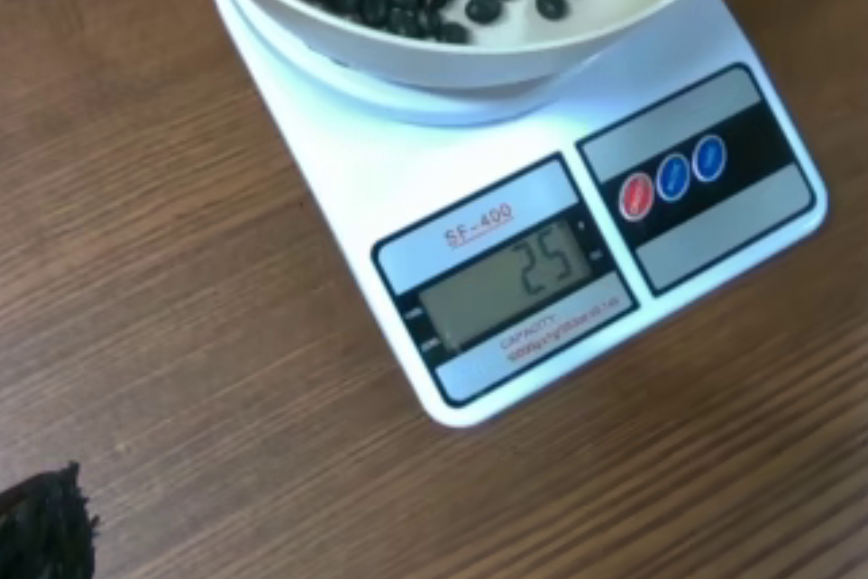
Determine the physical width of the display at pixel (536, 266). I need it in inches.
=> Roughly 0.8 inches.
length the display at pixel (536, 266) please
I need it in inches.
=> Roughly 2.0 inches.
